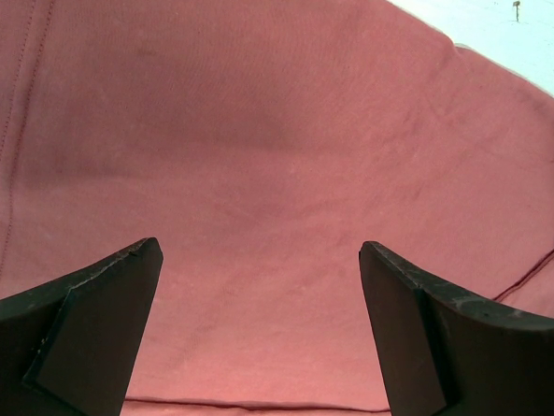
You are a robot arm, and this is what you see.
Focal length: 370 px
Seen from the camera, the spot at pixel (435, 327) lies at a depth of 82mm.
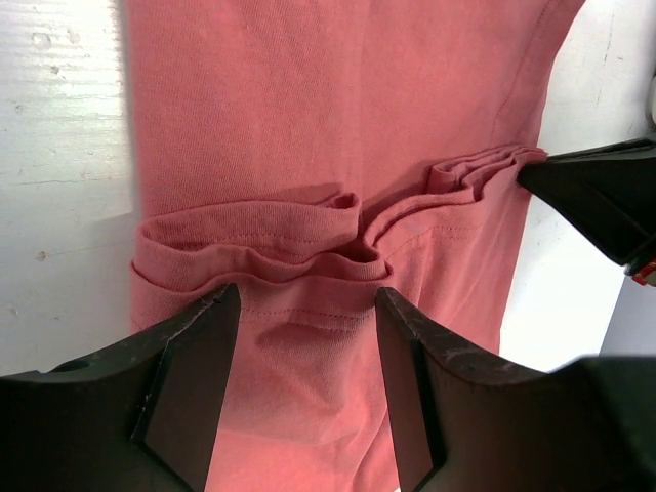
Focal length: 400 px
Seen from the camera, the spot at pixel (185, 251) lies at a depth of 130mm.
